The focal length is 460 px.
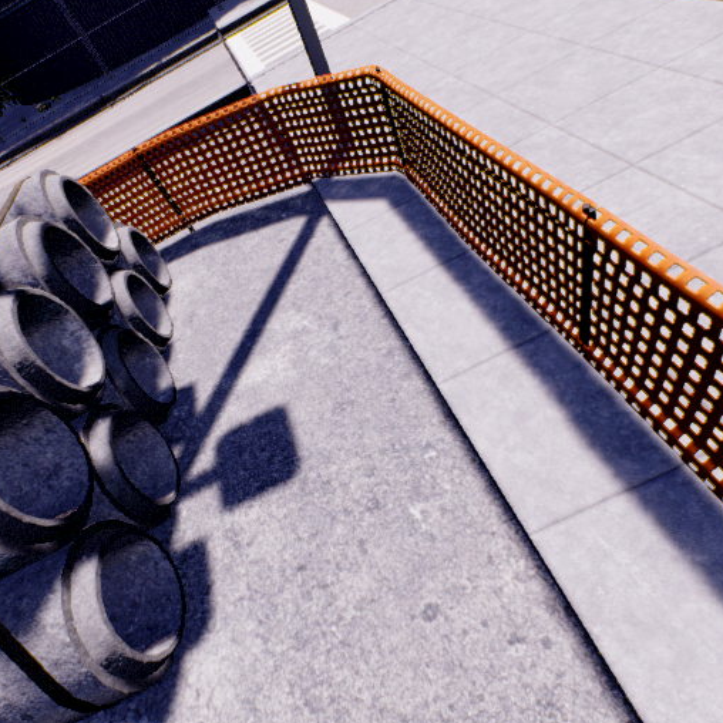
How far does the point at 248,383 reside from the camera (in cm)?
437

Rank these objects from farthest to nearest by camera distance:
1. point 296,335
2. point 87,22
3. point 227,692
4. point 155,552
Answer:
point 87,22 → point 296,335 → point 155,552 → point 227,692

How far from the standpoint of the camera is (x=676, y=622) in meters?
2.08

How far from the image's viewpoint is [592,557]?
2.36m

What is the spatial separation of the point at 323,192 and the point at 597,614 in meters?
5.35

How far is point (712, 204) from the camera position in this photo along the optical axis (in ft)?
11.9

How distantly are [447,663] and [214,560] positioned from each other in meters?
1.80

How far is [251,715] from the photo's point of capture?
252cm

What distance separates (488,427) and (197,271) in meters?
4.67

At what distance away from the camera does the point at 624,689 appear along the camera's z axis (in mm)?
1980

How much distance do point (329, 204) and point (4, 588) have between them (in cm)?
487

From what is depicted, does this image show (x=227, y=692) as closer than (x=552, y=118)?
Yes

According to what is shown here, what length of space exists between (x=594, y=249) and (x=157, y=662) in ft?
11.3

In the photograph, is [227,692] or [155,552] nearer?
[227,692]

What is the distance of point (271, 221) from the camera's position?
6321 mm

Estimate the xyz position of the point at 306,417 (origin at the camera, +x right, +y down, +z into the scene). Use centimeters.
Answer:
(-47, 49, 384)

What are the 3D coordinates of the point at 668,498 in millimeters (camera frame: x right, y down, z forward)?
(1632, 739, 2423)

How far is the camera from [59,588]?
2.37 metres

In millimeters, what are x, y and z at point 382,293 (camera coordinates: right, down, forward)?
(188, -617, 4309)

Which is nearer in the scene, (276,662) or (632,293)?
(632,293)

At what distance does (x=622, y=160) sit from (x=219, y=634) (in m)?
5.14

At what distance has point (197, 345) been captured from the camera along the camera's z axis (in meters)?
5.07

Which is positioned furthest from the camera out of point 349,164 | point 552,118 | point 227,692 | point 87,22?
point 87,22
